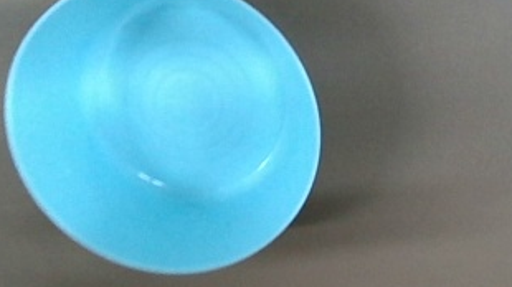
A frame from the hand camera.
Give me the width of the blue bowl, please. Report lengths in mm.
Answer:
125 mm
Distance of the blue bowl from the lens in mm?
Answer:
299 mm
